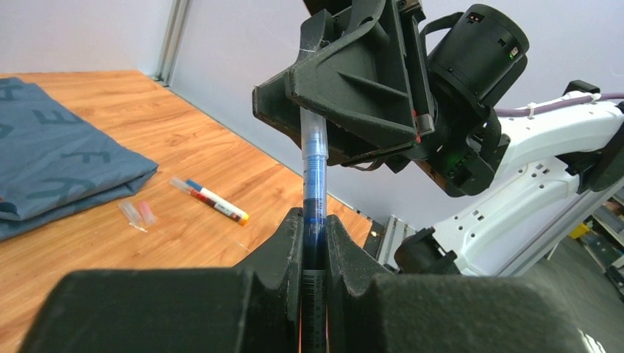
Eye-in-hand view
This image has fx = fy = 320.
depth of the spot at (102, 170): 0.41m
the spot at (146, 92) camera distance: 0.73m
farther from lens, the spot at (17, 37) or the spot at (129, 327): the spot at (17, 37)
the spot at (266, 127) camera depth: 0.84m
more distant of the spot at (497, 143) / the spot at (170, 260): the spot at (170, 260)
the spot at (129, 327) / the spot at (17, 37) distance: 0.77m
